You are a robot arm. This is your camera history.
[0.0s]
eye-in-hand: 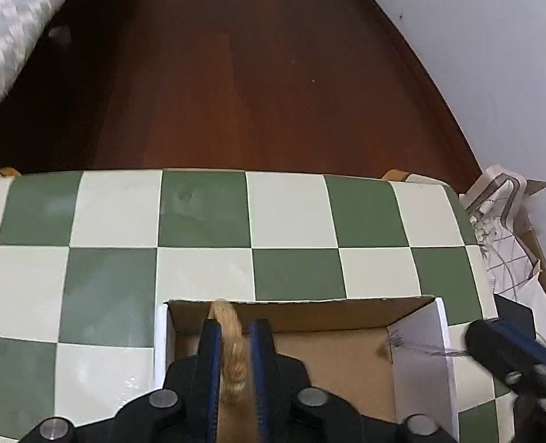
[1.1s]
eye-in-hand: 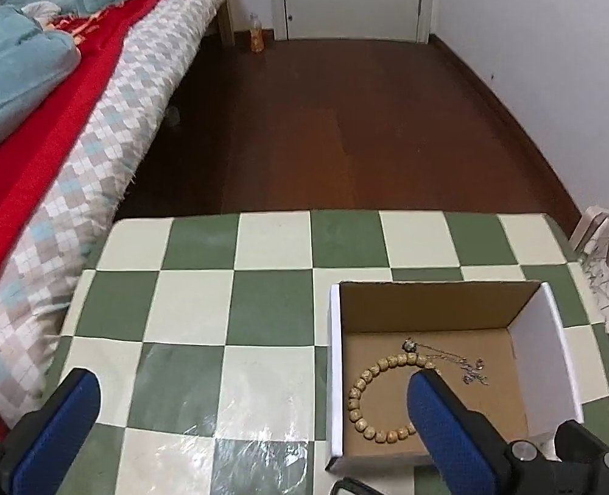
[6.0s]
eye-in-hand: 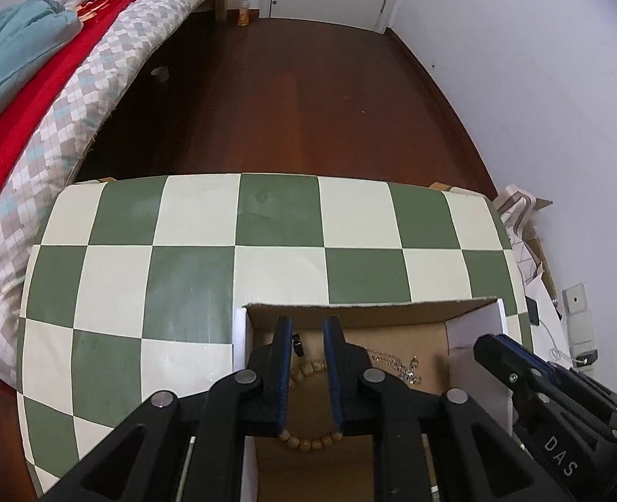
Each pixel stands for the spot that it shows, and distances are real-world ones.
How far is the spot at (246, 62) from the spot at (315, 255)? Close to 1.304 m.
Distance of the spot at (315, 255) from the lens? Roughly 0.234 m from the viewpoint.
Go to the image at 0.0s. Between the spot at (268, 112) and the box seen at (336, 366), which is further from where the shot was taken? The spot at (268, 112), it's more distant.
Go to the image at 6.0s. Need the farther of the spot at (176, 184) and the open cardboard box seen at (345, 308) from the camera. The spot at (176, 184), by depth.
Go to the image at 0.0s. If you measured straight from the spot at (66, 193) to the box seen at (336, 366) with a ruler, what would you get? I get 0.275 m.
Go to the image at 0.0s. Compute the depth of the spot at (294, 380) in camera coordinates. Close to 0.084 m.
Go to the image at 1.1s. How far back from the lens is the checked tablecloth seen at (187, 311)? Roughly 0.329 m from the viewpoint.
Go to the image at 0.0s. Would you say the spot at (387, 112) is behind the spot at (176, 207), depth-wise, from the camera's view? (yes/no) yes
